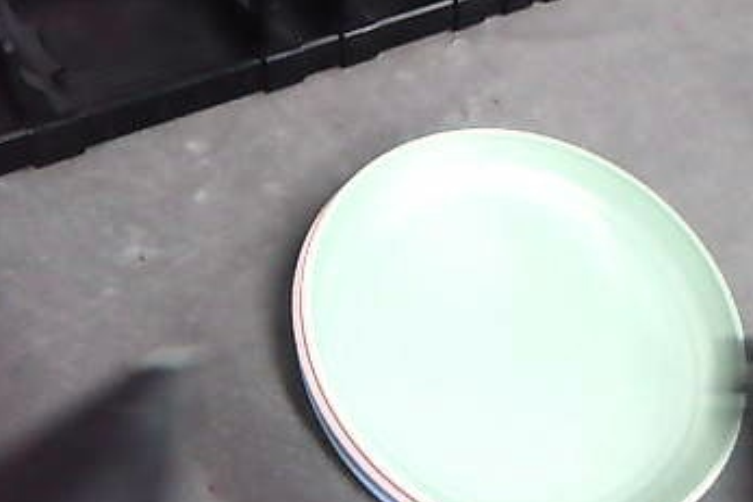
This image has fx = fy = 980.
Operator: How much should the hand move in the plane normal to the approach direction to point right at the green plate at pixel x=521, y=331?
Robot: Move the gripper 1.1 inches to the right and 7.0 inches down.
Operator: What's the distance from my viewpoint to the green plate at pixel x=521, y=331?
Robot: Looks like 18.3 inches.
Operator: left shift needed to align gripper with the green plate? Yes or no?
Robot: no
